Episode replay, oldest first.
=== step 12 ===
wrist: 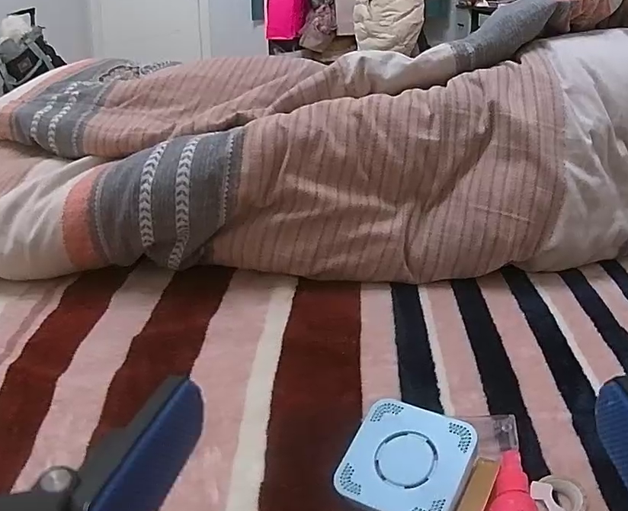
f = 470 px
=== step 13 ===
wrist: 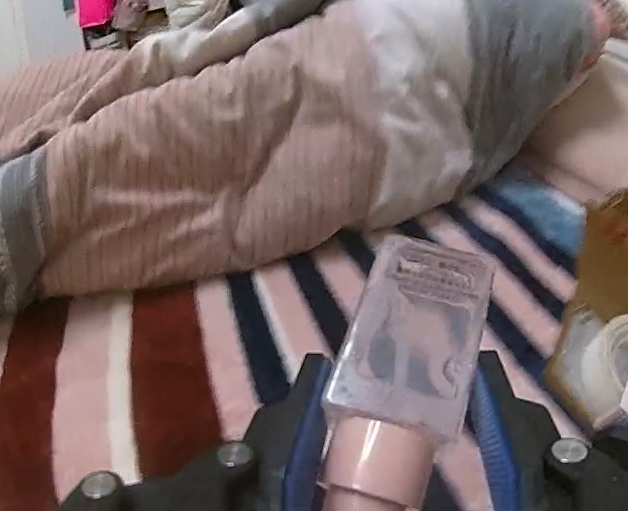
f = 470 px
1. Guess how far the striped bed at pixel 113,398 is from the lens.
roughly 370mm
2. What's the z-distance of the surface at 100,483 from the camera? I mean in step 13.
roughly 75mm
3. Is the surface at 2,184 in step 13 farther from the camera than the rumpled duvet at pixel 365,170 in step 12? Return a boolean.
false
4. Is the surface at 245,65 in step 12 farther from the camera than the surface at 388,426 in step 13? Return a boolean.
true
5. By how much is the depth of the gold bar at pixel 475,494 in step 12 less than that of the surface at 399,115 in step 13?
203mm
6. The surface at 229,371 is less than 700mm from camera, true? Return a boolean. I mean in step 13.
true
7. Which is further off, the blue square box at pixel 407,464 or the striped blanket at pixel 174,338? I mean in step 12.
the striped blanket
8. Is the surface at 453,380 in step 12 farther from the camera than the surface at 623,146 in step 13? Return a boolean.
false
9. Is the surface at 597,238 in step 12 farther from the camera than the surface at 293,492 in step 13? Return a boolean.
true
